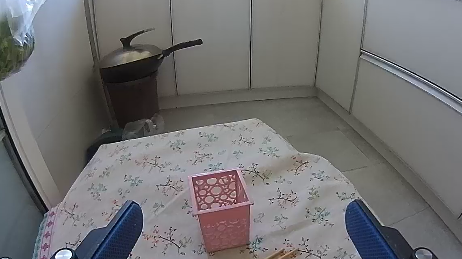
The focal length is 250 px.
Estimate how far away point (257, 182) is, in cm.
48.7
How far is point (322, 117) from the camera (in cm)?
130.9
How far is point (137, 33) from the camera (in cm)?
92.0
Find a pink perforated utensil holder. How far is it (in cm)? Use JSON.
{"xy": [226, 221], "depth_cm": 31.8}
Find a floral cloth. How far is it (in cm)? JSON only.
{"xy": [309, 193], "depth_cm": 45.1}
